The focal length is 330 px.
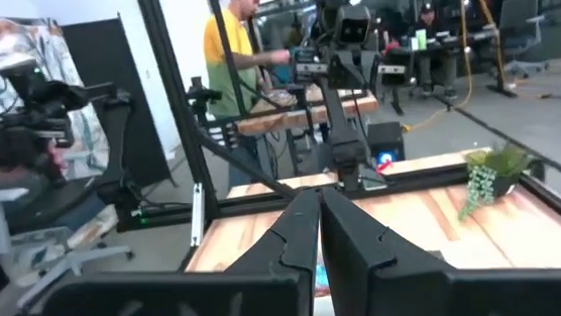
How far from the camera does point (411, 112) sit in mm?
4071

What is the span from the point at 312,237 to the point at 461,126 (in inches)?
147.13

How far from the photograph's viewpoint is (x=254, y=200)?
0.89 m

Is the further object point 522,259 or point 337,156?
point 337,156

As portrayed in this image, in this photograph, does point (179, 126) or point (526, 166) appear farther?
point (179, 126)

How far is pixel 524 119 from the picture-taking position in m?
3.10

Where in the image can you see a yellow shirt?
[232,43]

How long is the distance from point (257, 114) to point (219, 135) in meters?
0.26

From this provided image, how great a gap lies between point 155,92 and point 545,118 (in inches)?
155.41

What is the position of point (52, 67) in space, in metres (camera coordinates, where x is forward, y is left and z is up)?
(2.788, 1.905, 0.763)

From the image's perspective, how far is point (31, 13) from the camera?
2.72 m

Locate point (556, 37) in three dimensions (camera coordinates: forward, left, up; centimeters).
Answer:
(401.3, -354.6, 154.0)

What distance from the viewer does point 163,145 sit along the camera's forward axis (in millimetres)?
3675

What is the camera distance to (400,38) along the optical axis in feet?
13.79

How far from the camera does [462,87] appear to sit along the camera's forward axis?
435.2 cm

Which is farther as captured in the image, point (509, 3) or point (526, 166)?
point (509, 3)

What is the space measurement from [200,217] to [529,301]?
811 mm

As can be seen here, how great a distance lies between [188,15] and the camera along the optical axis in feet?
12.36
